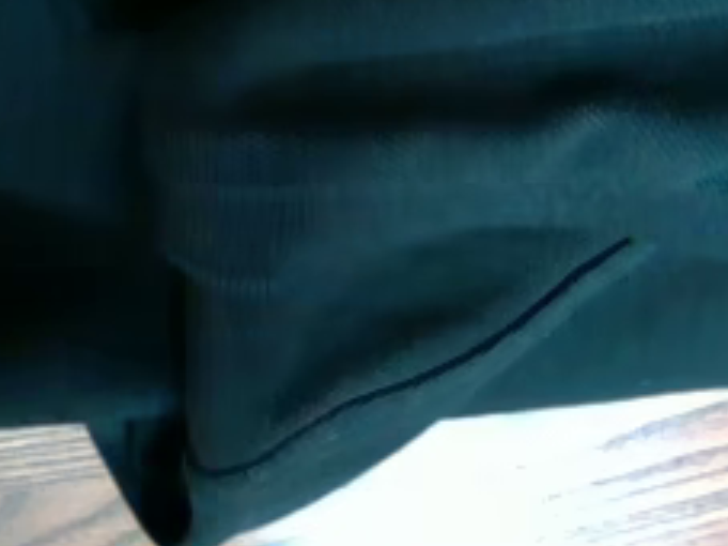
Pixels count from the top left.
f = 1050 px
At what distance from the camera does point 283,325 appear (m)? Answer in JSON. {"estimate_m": 0.17}
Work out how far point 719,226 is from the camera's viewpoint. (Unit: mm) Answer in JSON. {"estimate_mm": 178}
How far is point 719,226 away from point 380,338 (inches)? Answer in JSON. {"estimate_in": 2}
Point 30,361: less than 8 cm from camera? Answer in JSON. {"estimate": false}
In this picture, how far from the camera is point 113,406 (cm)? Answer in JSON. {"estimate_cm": 17}
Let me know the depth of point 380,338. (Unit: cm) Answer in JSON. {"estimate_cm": 17}
